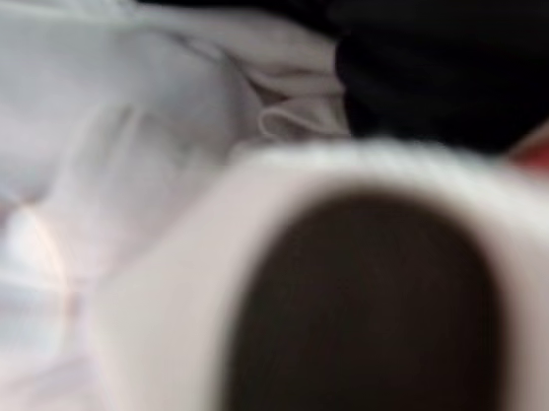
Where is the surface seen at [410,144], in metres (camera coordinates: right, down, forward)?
(0.030, -0.013, 0.068)

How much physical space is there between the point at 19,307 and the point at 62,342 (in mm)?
17

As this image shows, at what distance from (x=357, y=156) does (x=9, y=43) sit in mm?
108

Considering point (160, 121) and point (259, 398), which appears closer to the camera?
point (259, 398)

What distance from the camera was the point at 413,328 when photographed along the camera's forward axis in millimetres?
55

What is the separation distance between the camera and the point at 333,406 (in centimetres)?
5.5

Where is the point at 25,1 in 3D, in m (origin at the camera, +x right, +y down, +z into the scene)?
(-0.075, -0.062, 0.104)

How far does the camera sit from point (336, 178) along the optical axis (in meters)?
0.065

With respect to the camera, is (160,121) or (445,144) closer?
(445,144)

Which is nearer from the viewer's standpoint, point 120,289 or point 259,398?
point 259,398

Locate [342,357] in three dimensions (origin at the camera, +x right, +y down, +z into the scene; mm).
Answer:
(13, 30, 57)

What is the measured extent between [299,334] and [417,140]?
1.96 inches

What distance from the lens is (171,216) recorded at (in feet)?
0.277

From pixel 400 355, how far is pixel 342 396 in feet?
0.044

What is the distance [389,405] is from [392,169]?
0.043 metres

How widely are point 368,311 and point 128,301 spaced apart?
60 mm

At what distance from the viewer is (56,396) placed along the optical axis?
0.277ft

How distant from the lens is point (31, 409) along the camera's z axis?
0.084 meters

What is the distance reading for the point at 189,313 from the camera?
0.245 ft

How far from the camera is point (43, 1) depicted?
0.338ft

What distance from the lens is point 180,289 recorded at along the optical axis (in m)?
0.077
